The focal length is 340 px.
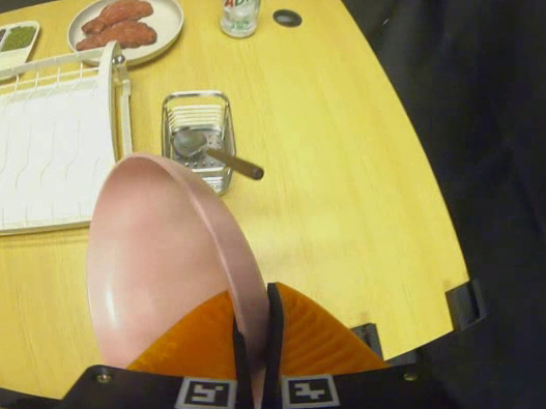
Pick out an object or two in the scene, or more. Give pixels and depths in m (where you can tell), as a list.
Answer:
- white wire dish rack (1, 151)
- pink plate (162, 255): 0.211 m
- counter (333, 183): 0.431 m
- small metal basket (204, 122): 0.380 m
- divided tray (1, 46): 0.399 m

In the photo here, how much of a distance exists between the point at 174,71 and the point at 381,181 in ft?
1.161

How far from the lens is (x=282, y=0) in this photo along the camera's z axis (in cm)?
56.1

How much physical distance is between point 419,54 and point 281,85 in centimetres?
53.2

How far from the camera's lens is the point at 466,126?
690 mm

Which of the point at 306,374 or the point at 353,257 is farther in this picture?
the point at 353,257

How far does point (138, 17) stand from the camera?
0.466 m

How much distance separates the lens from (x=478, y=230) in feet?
2.345

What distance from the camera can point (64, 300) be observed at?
32.1 centimetres

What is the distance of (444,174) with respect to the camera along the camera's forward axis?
0.798 metres

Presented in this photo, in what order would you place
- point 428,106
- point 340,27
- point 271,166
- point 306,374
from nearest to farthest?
point 306,374, point 271,166, point 340,27, point 428,106

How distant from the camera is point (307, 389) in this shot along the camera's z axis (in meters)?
0.071

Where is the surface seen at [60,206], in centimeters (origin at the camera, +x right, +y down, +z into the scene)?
(-25.0, 1.2, 34.8)

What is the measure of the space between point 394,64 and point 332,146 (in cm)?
61.8

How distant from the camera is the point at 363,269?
392 millimetres

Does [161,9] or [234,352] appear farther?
[161,9]

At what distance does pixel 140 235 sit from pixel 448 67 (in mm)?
800

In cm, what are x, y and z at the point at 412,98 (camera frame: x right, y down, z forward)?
(39.3, -32.2, 84.3)
